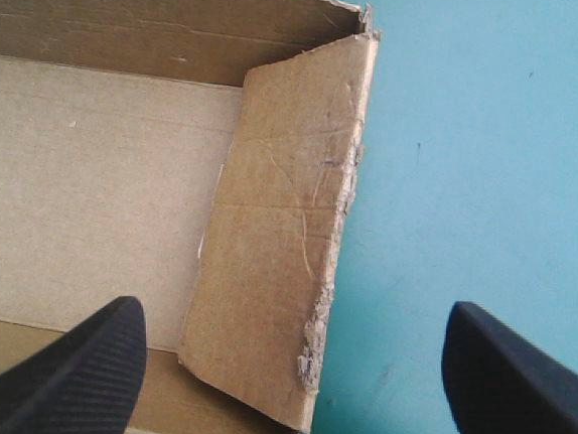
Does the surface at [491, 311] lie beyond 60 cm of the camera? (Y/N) N
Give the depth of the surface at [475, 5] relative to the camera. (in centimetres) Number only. 32.9
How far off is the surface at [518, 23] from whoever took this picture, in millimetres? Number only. 326
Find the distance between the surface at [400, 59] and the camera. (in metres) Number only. 0.329
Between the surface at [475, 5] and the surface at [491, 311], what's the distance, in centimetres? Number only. 19.9
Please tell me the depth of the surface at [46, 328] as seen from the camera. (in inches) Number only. 12.1
